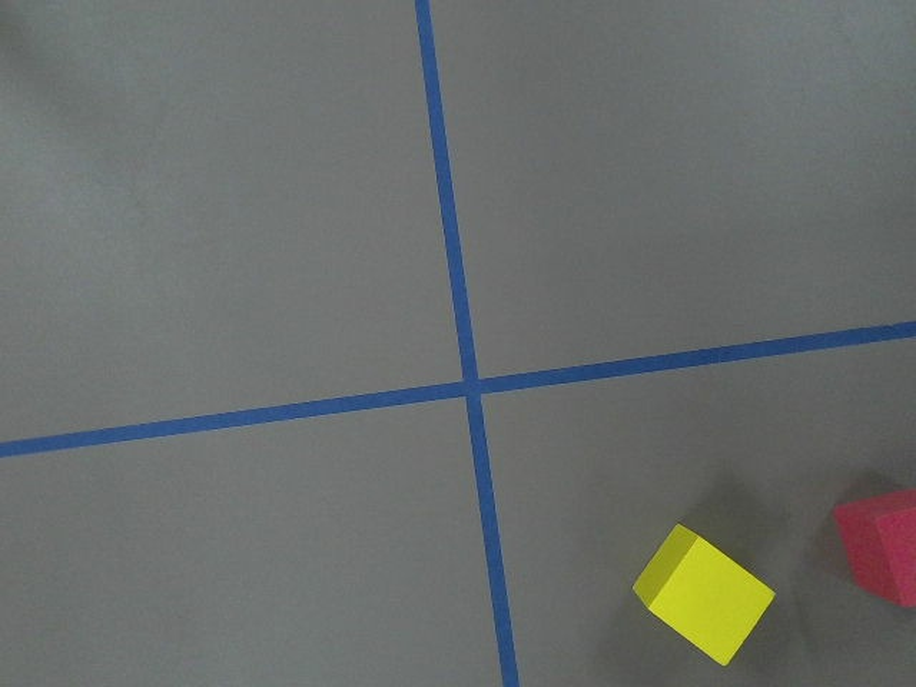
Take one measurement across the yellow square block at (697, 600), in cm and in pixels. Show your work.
Physical span ≈ 4.8 cm
Edges: (676, 629), (729, 558)
Span in the image = √((729 − 676)² + (629 − 558)²) = 89 px
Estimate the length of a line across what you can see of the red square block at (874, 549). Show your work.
Physical span ≈ 5.3 cm
Edges: (874, 498), (874, 591)
Span in the image = 591 − 498 = 93 px
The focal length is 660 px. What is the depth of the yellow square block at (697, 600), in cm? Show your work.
Distance = focal length × physical span ÷ span in the image = 660 × 4.8 ÷ 89 = 35.6 cm
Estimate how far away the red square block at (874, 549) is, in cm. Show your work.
Distance = focal length × physical span ÷ span in the image = 660 × 5.3 ÷ 93 = 37.6 cm
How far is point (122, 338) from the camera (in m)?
0.456
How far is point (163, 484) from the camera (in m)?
0.443
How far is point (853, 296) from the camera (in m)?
0.426
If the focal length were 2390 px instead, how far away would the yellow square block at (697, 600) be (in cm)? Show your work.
Distance = focal length × physical span ÷ span in the image = 2390 × 4.8 ÷ 89 = 128.9 cm
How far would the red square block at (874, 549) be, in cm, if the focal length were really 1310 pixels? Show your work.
Distance = focal length × physical span ÷ span in the image = 1310 × 5.3 ÷ 93 = 74.7 cm
